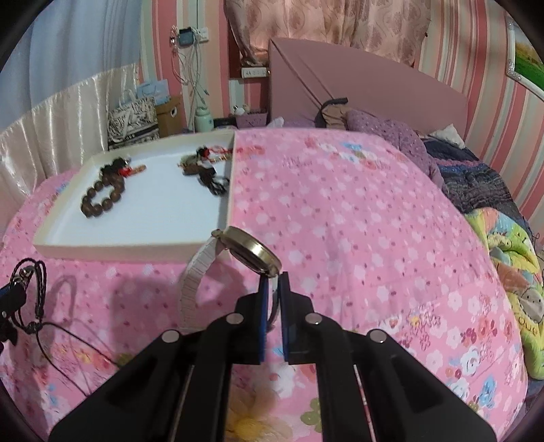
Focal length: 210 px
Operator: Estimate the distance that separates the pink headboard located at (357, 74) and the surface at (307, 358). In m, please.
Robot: 1.513
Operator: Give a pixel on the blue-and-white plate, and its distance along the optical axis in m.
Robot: No blue-and-white plate in view.
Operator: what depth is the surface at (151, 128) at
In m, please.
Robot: 0.825
